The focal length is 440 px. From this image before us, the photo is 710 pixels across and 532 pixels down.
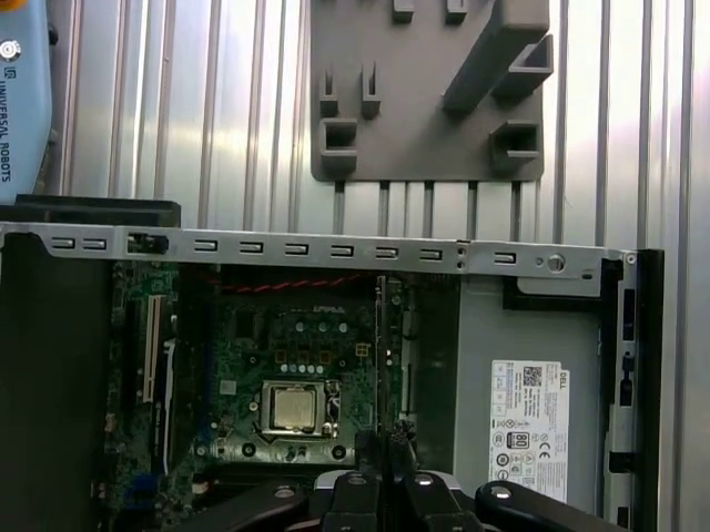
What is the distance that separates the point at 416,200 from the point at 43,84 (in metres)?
0.317

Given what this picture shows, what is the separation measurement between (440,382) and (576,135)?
0.275m

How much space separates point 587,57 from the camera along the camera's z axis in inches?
15.77

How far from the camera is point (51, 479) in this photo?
30.2 centimetres

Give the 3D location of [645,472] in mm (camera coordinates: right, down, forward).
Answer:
(148, 102, 221)

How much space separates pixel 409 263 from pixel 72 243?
164mm

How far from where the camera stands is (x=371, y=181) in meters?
0.388

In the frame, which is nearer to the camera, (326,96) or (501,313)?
(501,313)

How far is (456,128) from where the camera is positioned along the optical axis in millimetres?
388

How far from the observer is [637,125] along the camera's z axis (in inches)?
15.77

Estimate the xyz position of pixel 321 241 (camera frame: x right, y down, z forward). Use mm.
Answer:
(-16, -15, 216)

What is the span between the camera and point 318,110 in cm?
38.4

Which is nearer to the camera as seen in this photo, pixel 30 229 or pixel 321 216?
pixel 30 229

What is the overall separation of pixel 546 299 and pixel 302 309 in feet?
0.674

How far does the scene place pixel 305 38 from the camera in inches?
15.39

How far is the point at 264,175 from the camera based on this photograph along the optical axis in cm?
38.5

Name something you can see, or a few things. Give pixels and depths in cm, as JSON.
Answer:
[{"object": "socket", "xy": [294, 408], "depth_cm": 36.3}, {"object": "grey fixture", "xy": [428, 132], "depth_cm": 38.7}, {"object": "table", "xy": [200, 112], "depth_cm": 38.4}]

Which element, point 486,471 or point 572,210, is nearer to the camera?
point 486,471
